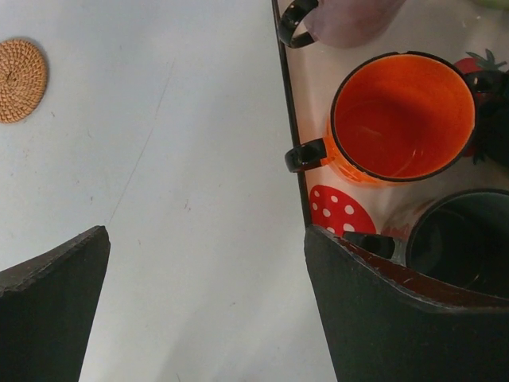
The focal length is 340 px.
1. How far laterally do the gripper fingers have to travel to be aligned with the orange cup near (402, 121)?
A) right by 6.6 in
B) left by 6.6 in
A
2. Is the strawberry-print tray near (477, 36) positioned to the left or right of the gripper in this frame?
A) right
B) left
A
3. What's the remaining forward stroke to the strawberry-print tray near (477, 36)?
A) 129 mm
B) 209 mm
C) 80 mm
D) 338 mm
B
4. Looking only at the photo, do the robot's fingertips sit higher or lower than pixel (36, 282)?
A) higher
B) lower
A
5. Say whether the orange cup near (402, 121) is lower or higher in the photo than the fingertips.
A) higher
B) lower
A
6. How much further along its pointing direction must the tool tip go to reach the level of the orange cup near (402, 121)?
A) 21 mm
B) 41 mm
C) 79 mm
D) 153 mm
D
